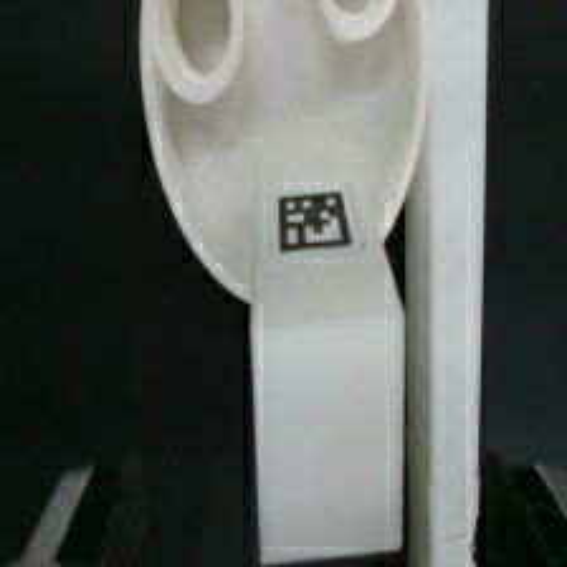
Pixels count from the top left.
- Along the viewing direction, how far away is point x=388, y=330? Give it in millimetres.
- 89 mm
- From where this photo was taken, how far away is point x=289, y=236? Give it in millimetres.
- 113 mm
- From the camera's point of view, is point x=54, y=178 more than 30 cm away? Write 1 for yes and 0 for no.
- 0
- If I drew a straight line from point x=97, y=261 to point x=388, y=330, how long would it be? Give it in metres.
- 0.139 m
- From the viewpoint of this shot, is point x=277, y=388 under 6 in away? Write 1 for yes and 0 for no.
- 1
